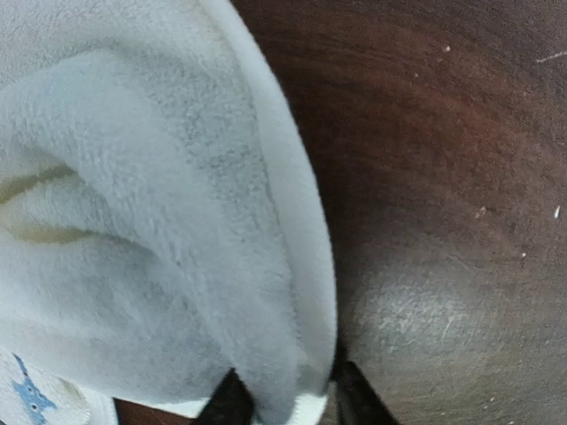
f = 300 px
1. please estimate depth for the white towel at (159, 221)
about 6.7 cm
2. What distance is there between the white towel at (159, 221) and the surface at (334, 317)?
about 5.1 cm
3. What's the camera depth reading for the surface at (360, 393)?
about 7.1 cm
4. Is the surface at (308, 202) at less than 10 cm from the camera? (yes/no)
yes
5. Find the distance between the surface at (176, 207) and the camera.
about 6.7 cm
